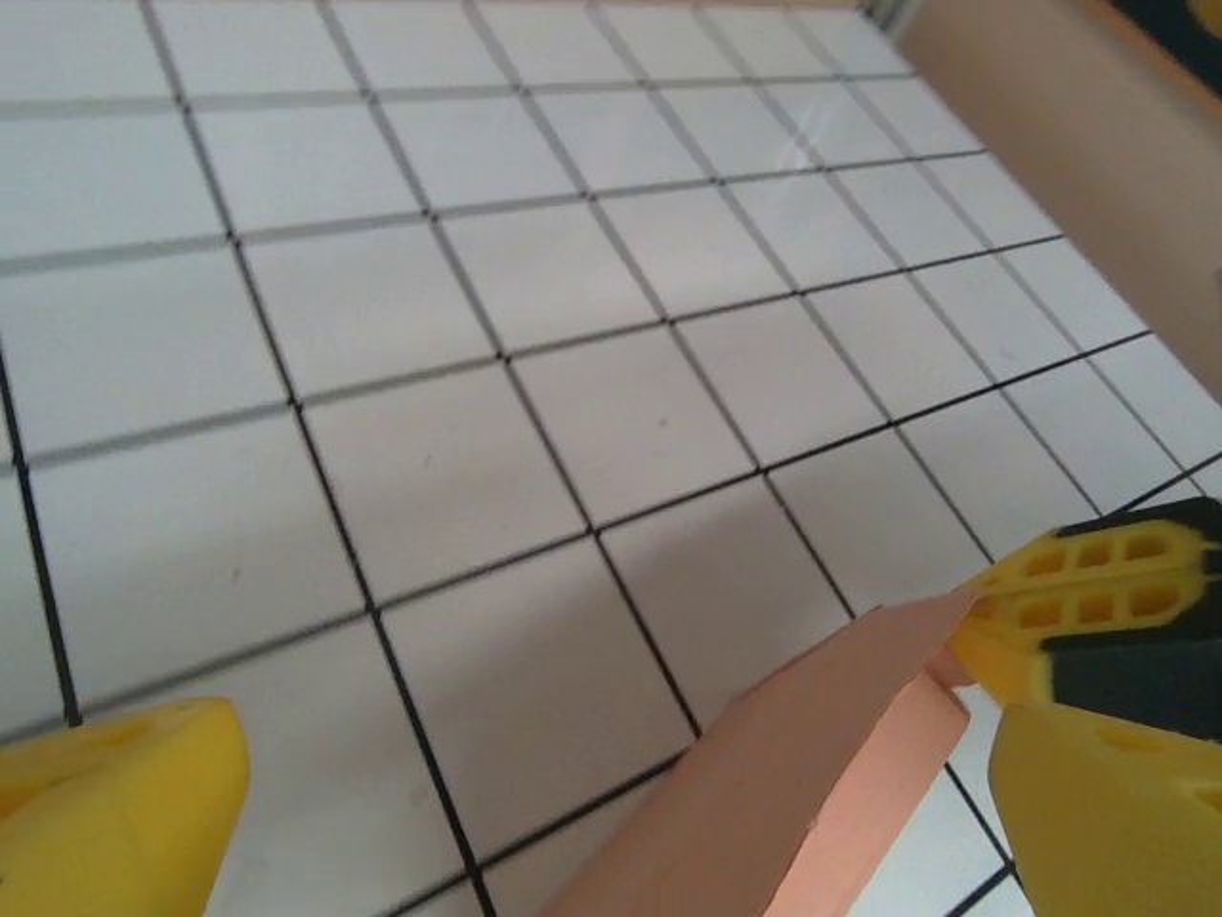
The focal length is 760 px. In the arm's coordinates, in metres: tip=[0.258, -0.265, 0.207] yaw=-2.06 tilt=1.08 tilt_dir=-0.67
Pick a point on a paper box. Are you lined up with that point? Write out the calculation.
Paper box: pixel (774, 820)
Spot straight below the gripper: (428, 877)
Error right in the image ≈ 0.062 m
Error up in the image ≈ 0.003 m
Image right, in the arm's axes = (cos(yaw), sin(yaw)) = (cos(-2.06), sin(-2.06)) = (-0.470, -0.883)
Image up, in the arm's axes = (-sin(yaw), cos(yaw)) = (0.883, -0.470)
Move = error right · image right + error up · image up = 0.062 · (-0.470, -0.883) + 0.003 · (0.883, -0.470) = (-0.026, -0.056) m
New position = tip + move = (0.258, -0.265) + (-0.026, -0.056) = (0.232, -0.321) m
Distance to move = √((-0.026)² + (-0.056)²) = 0.062 m
Lined up (within 0.02 m)? 0.062 ≥ 0.02, so no
